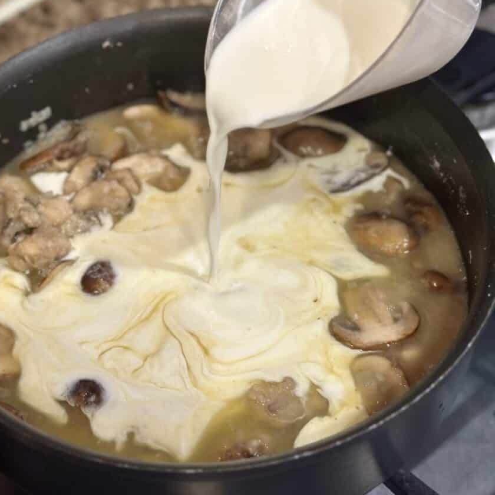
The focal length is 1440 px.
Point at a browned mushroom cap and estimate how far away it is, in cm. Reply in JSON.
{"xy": [372, 319], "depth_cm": 61.3}
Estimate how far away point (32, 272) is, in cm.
64.4
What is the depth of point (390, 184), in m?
0.68
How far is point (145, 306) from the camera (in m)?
0.62
